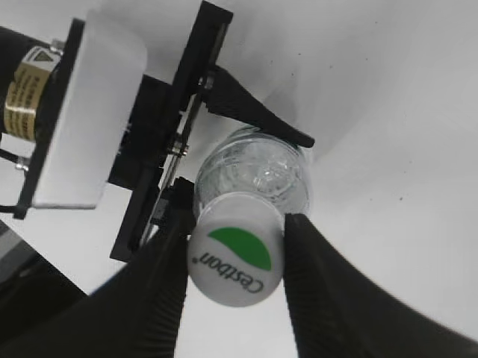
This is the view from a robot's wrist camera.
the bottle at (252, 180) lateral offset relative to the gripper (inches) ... right: 0.3
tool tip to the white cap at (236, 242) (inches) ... 0.4
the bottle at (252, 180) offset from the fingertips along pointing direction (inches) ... 1.9
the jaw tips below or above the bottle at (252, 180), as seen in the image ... below
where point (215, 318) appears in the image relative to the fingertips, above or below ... below
